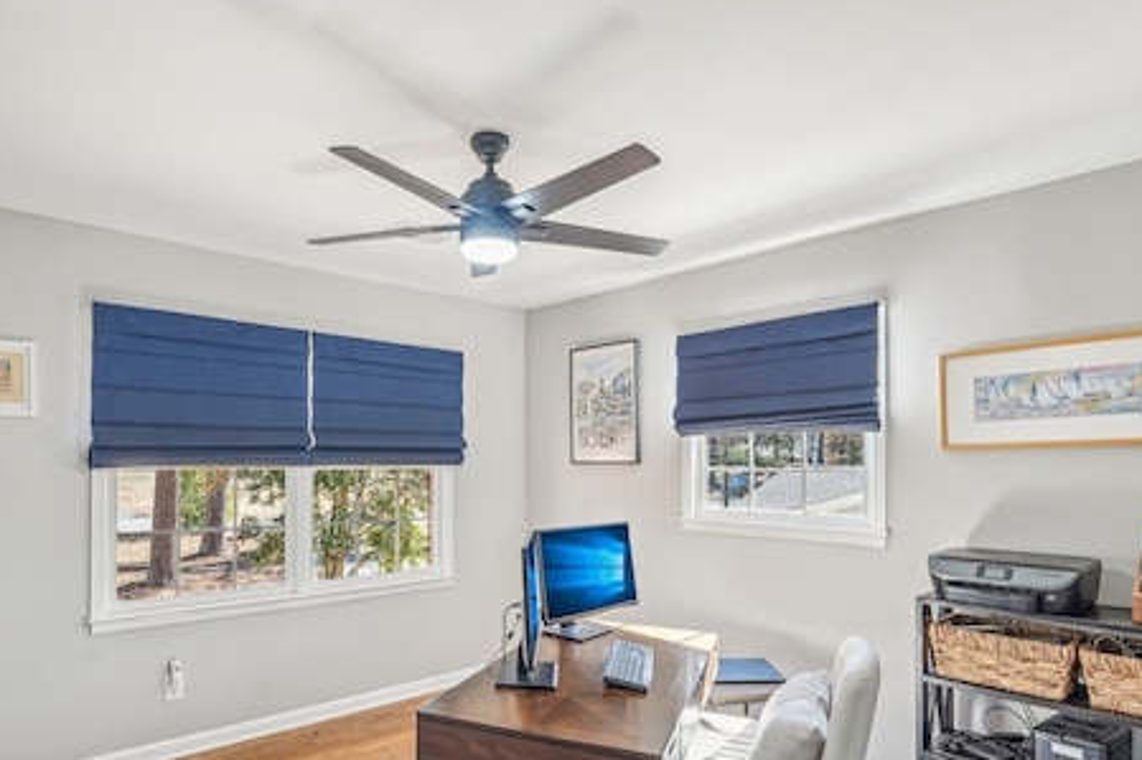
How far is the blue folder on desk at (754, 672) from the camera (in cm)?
309.1
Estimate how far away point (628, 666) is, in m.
2.19
